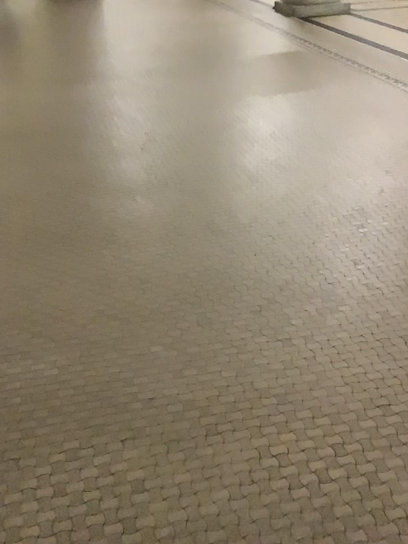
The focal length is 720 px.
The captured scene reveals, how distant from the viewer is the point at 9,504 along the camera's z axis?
1857 mm

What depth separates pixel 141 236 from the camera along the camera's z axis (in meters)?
3.22

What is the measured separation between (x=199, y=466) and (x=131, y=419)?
28 centimetres

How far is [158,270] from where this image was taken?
2942 millimetres

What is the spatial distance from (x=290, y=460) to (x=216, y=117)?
3.09 m

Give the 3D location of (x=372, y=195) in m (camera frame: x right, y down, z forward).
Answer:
(0.82, -0.38, 3.55)

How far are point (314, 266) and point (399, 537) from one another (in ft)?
4.39

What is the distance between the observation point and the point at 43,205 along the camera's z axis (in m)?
3.54

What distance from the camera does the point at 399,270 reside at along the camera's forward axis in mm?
2886

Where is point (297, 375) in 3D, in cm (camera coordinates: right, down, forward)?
(29, 32, 231)

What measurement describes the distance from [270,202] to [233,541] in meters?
2.02

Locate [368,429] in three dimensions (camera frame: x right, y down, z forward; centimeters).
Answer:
(46, 44, 208)

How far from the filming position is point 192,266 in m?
2.96

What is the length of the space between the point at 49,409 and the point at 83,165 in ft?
6.89

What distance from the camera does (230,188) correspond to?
3.66m

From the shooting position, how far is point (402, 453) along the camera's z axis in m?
1.99

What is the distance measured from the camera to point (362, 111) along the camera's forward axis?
4850 mm

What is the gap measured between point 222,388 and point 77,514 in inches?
24.3
